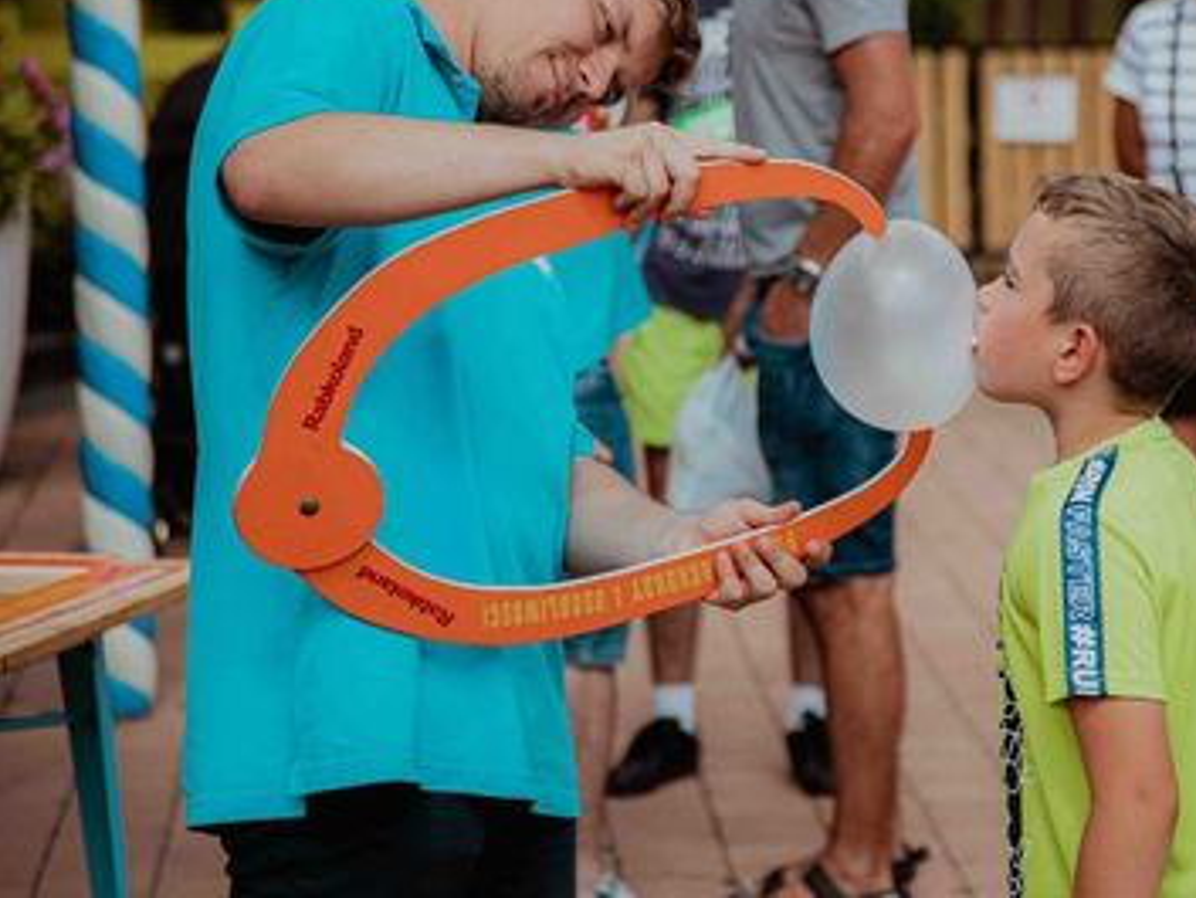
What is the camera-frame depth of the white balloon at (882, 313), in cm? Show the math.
Edges: (894, 219), (894, 434)
Physical size across the view: about 23.6 cm
Size in the image = 434 - 219 = 215 px
Focal length: about 3020 px
Depth = focal length * physical size / size in the image = 3020 * 23.6 / 215 = 331.5 cm
